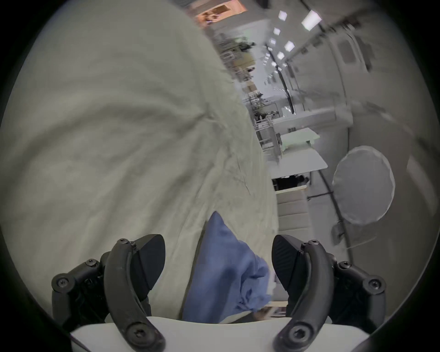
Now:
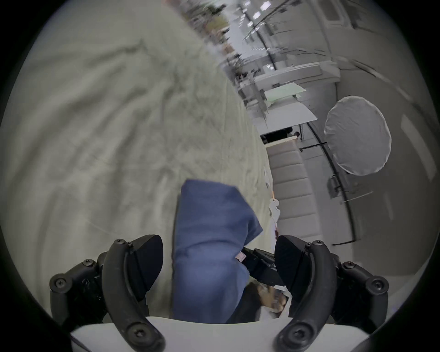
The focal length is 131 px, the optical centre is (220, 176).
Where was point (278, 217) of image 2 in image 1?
hidden
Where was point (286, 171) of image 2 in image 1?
[291, 220]
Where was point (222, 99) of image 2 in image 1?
[251, 158]
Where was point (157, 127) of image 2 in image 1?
[222, 200]
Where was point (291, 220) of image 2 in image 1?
hidden
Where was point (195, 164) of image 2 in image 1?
[236, 223]
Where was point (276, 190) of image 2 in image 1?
hidden
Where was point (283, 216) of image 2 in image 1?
hidden
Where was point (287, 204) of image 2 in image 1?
hidden
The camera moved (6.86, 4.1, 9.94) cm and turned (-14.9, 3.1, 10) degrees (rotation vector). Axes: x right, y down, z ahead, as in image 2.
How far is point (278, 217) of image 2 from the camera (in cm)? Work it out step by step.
Same point in image 1: hidden, so can't triangulate
Depth by eye ~ 92.8 cm
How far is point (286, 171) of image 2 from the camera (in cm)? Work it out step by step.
Same point in image 1: (291, 220)
Lens distortion: too large to triangulate
Depth by eye ~ 107.8 cm
